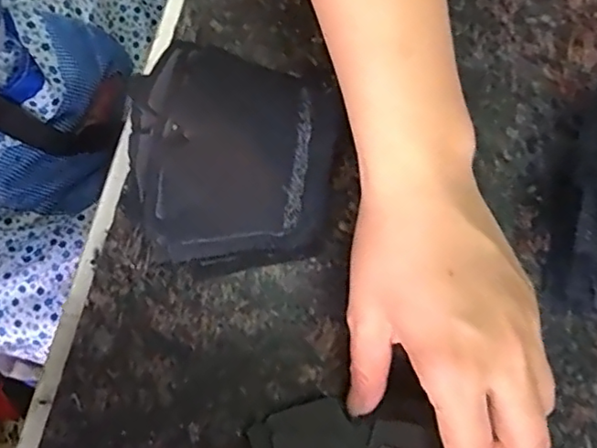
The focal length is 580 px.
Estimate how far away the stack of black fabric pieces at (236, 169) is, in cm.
31.5
